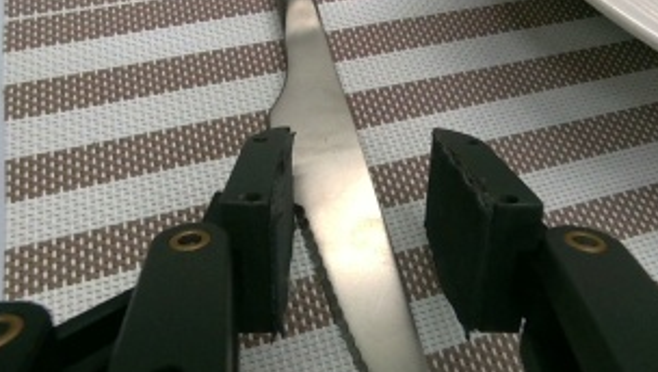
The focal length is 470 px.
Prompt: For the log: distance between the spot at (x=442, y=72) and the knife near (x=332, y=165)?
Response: 45 millimetres

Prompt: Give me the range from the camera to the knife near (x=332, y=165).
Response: 115 millimetres

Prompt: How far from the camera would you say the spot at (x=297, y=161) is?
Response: 115 millimetres

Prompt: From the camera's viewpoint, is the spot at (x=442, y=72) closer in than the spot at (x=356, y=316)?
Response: no

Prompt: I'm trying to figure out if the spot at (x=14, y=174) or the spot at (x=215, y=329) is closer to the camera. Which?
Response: the spot at (x=215, y=329)

